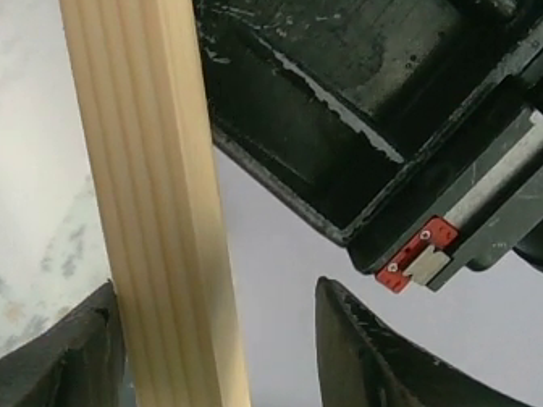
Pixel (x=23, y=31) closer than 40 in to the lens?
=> Yep
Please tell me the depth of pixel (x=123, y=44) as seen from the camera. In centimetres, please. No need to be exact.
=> Pixel (x=123, y=44) sits about 11 cm away.
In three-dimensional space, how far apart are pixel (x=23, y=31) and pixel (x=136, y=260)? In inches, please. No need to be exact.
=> Looks like 18 in.
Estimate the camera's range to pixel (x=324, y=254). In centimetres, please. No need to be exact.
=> 76 cm from the camera.
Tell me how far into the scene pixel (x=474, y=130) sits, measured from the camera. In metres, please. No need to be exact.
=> Pixel (x=474, y=130) sits about 0.14 m away.
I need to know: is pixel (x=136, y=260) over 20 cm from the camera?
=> Nope
